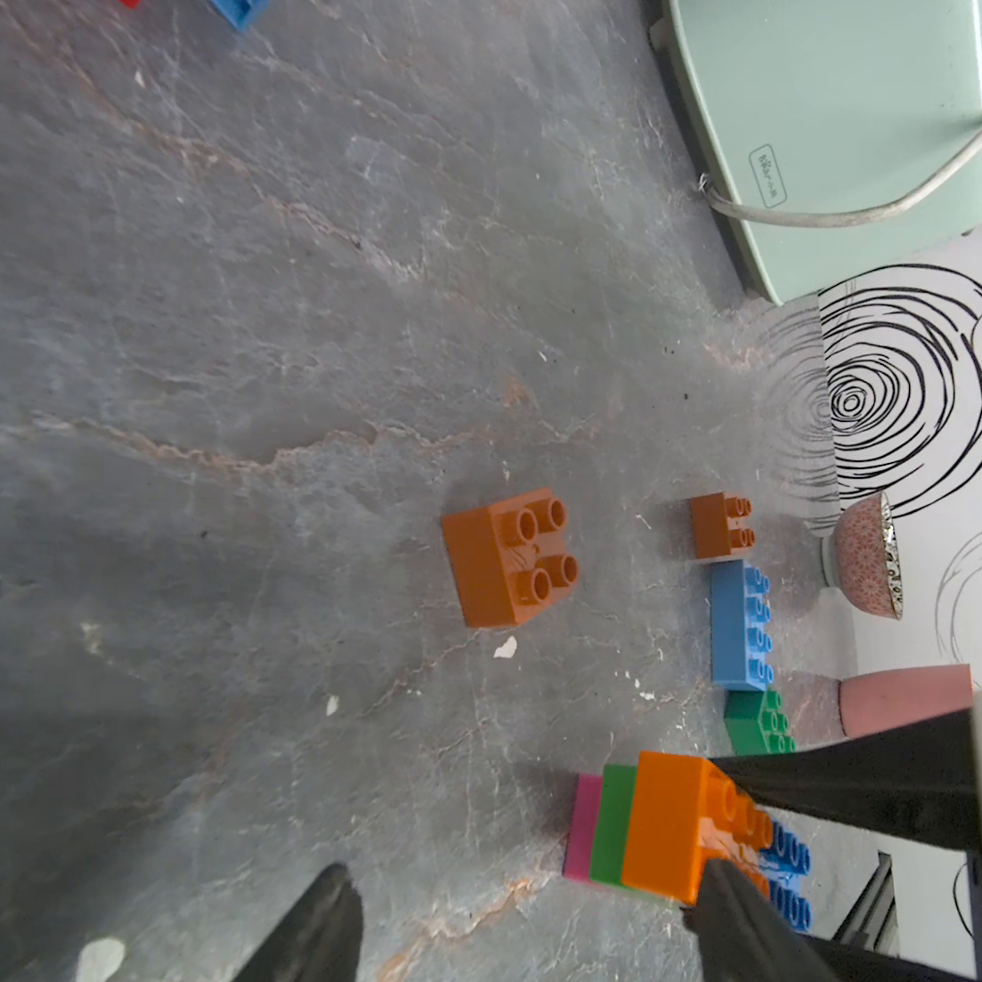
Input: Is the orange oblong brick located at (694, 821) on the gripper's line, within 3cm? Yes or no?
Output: no
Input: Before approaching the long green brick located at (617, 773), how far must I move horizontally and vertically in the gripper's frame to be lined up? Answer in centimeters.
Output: right: 2.7cm, down: 4.9cm
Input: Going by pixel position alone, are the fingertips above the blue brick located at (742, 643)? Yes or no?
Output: no
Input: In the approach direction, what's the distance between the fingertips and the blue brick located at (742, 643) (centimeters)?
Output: 19.8cm
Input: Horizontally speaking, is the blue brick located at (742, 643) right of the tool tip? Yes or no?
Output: yes
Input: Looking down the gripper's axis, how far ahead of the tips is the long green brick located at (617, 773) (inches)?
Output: 2.6in
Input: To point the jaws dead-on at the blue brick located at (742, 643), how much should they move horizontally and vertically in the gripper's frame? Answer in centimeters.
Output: right: 11.6cm, down: 10.1cm
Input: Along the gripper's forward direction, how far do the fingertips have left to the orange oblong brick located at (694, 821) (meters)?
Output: 0.043m
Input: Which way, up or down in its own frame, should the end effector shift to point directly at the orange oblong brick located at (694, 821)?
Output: down
